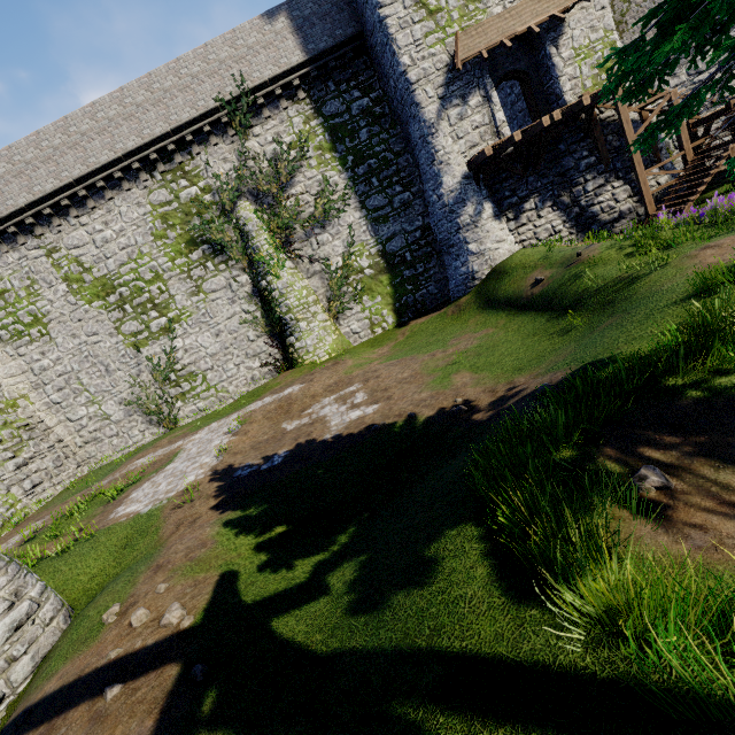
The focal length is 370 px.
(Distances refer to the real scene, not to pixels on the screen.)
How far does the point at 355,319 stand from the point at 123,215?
13161mm

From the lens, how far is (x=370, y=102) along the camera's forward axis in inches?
750

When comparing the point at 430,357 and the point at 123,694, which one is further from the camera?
the point at 430,357

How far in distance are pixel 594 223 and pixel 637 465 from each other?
1795cm

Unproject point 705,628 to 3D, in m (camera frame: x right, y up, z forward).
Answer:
(1.90, -1.47, 2.07)

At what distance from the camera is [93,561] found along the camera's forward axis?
9320mm

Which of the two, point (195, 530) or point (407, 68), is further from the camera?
point (407, 68)

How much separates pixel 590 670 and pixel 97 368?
24.5 metres

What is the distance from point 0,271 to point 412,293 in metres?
21.7

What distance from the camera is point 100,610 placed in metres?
6.57

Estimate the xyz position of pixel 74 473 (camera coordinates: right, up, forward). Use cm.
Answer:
(-1587, -575, 1988)

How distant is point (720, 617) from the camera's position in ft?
6.97

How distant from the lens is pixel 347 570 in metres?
5.38

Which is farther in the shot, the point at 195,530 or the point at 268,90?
the point at 268,90

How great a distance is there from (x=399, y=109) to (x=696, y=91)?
60.3 feet

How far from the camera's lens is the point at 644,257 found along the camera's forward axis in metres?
10.2

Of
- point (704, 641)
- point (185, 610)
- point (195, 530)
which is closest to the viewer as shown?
point (704, 641)

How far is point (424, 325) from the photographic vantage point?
1934 centimetres

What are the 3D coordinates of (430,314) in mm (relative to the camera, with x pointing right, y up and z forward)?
(3451, 2945, 20266)

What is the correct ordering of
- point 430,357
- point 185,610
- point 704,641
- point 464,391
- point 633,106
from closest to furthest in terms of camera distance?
point 704,641 < point 185,610 < point 464,391 < point 430,357 < point 633,106

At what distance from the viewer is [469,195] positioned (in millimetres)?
17078

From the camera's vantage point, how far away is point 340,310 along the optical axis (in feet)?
69.0

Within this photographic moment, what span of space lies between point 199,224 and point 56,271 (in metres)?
7.79
